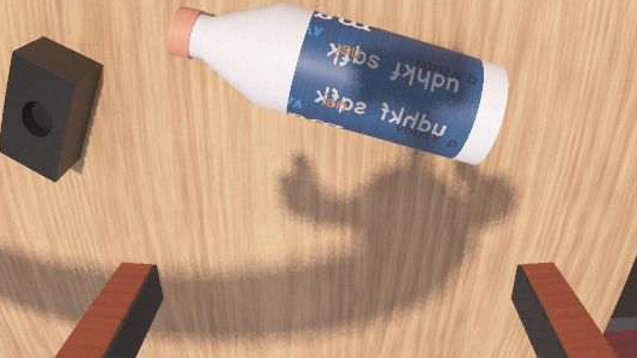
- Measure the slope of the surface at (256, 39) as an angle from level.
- 38°
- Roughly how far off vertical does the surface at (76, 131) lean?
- 0°
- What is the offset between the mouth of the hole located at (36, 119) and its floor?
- 0.5 inches
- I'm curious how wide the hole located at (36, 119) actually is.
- 1.1 inches
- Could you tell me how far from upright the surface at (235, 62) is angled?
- 64°
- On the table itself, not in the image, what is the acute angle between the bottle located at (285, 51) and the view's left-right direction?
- 14°
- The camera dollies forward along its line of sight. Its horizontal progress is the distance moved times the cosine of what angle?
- 60°
